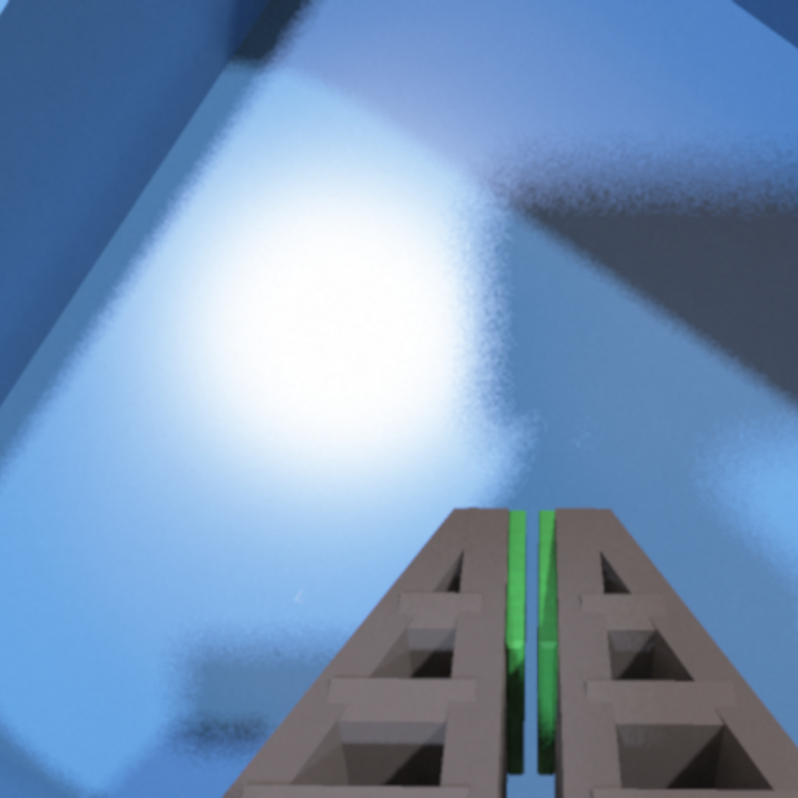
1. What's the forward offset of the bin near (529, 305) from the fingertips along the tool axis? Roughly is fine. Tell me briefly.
8 centimeters more.
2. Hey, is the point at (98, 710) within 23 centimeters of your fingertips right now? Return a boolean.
true
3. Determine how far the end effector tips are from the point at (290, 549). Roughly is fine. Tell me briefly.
8 centimeters, roughly.
